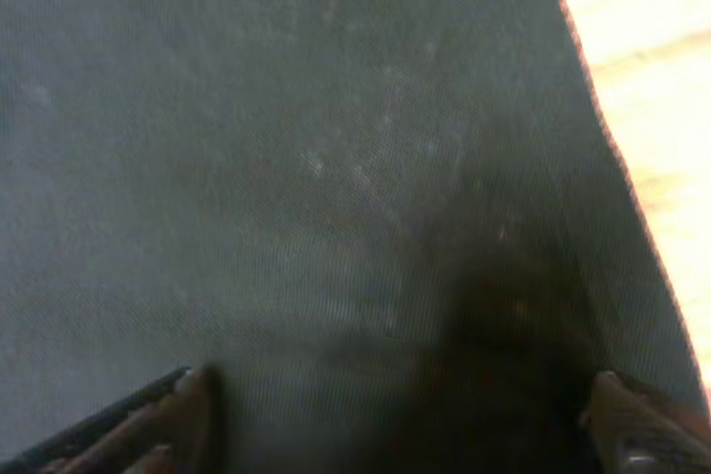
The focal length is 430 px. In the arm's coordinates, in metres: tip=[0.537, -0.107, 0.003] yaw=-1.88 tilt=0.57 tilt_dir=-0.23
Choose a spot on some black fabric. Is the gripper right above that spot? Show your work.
Black fabric: pixel (306, 202)
Going straight down, the gripper lands at: (398, 385)
Error right in the picture ≈ -0.025 m
Error up in the picture ≈ 0.045 m
Picture right, in the arm's axes = (cos(yaw), sin(yaw)) = (cos(-1.88), sin(-1.88)) = (-0.304, -0.953)
Picture up, in the arm's axes = (-sin(yaw), cos(yaw)) = (0.953, -0.304)
Move = error right × picture right + error up × picture up = -0.025 × (-0.304, -0.953) + 0.045 × (0.953, -0.304) = (0.050, 0.010) m
New position = tip + move = (0.537, -0.107) + (0.050, 0.010) = (0.587, -0.097) m
Distance to move = √(0.050² + 0.010²) = 0.051 m
Lined up (within 0.02 m)? 0.051 ≥ 0.02, so no
